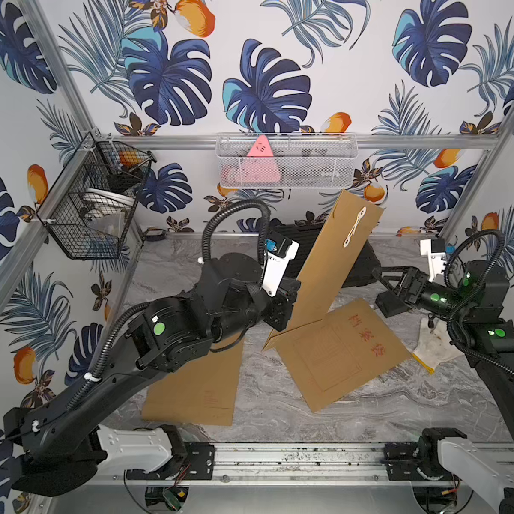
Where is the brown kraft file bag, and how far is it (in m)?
(205, 394), 0.861 m
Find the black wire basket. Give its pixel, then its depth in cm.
(111, 177), 99.2 cm
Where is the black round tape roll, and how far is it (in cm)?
(152, 234), 122.0 cm
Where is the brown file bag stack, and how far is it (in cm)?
(327, 357), 93.6 cm
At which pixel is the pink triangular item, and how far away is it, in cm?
(261, 156), 91.5 cm
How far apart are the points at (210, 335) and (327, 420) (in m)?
0.564
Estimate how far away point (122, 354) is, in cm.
39.2
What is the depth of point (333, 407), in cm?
84.7
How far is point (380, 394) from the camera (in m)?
0.871
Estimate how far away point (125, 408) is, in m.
0.845
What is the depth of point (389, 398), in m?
0.863
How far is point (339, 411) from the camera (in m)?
0.839
